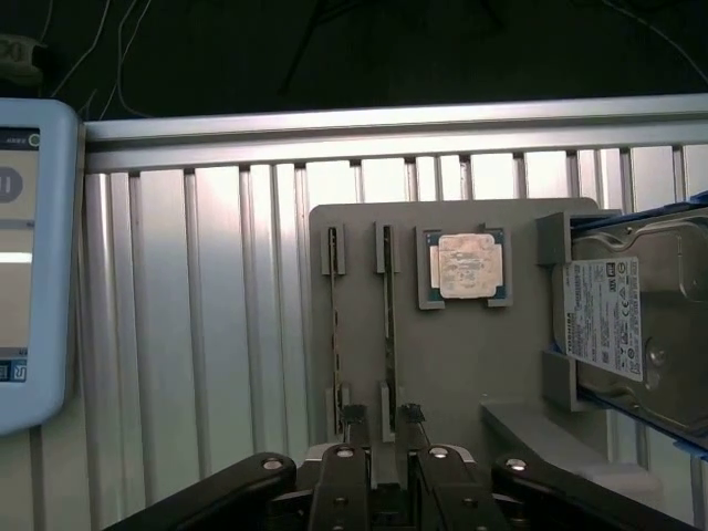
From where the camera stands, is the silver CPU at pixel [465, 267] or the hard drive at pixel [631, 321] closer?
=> Closer: the hard drive
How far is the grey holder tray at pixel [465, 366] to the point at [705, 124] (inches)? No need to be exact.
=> I'd say 10 in.
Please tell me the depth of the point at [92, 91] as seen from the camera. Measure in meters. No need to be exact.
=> Maybe 1.18 m.
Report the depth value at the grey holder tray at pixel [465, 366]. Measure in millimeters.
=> It's about 306 mm away.
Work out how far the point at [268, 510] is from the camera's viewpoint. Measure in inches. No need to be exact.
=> About 4 in from the camera.
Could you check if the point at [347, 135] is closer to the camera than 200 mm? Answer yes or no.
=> No.
